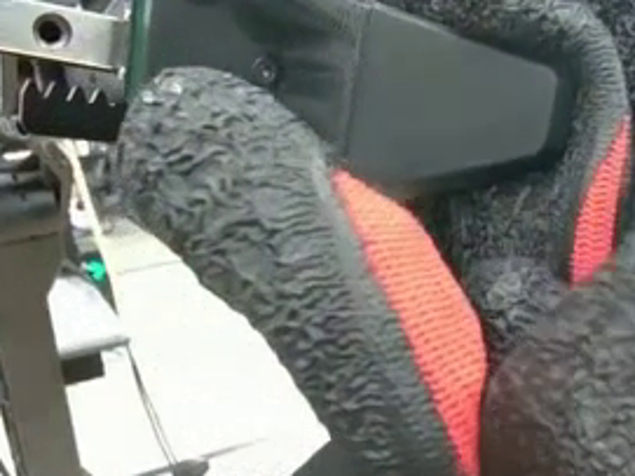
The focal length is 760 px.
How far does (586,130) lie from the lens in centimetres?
9.9

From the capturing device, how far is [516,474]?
0.07 metres

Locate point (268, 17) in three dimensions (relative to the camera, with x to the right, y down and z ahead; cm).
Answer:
(-0.8, -3.8, 13.7)

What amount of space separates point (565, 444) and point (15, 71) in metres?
0.13

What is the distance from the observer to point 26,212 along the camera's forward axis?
53.0cm

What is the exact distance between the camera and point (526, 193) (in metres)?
0.10

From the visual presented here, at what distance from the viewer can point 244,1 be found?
0.14m

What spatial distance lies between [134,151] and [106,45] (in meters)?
0.08

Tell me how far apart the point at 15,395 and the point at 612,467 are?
0.56 meters

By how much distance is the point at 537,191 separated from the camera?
103 mm

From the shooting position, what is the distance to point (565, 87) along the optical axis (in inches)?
3.94

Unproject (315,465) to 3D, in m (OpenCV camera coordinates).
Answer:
(0.000, 0.023, 0.076)

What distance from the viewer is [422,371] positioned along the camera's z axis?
7.3 cm

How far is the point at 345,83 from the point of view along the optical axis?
0.12 m

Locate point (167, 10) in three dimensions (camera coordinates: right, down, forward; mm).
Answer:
(-25, -39, 136)

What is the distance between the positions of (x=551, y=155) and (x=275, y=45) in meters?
0.06
